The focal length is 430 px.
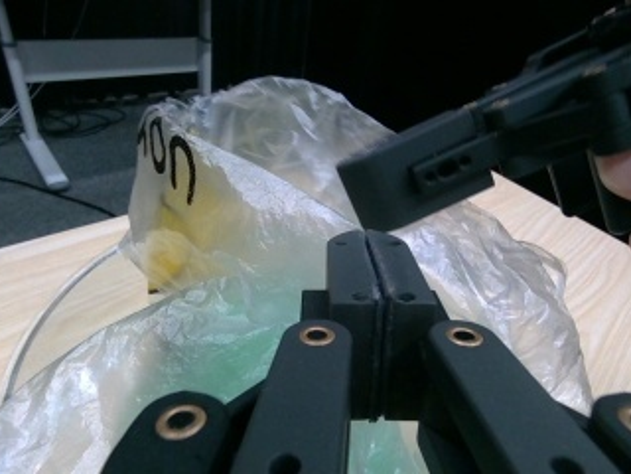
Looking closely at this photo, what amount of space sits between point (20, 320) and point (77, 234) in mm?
105

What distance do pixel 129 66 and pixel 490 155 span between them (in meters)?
2.005

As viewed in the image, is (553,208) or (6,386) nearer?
(6,386)

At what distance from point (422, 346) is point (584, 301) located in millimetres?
443

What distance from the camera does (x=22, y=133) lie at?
179.0 cm

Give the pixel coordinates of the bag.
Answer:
[164, 160]

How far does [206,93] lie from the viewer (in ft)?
6.691

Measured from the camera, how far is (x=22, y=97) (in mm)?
1591

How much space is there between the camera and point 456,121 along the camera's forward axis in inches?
4.56

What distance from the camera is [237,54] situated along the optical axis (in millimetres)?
2440

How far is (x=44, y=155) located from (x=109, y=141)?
0.969 ft

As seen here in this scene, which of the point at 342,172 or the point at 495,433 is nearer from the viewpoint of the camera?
the point at 495,433

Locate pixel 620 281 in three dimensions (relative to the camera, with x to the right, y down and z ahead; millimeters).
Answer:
(341, 50, 468)

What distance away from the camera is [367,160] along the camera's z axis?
11.6cm

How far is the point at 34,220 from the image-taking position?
139.1 centimetres

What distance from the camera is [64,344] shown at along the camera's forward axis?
304 mm

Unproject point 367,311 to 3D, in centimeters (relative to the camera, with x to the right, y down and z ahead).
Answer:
(1.0, 1.3, 7.8)

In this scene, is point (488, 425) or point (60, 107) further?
point (60, 107)
